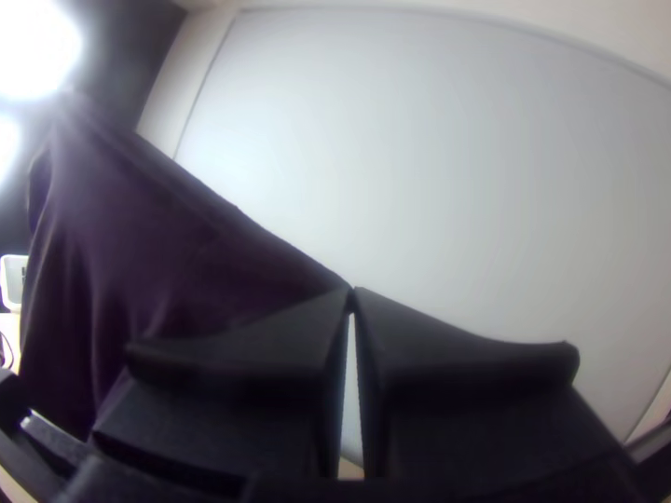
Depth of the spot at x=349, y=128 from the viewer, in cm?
77.5 cm
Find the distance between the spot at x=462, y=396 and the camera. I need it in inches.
1.6 in
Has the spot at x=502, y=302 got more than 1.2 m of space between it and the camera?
No
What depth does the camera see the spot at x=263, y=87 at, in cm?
87.8 cm
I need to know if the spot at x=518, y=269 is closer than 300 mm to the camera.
No
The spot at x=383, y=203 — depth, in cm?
75.0 cm
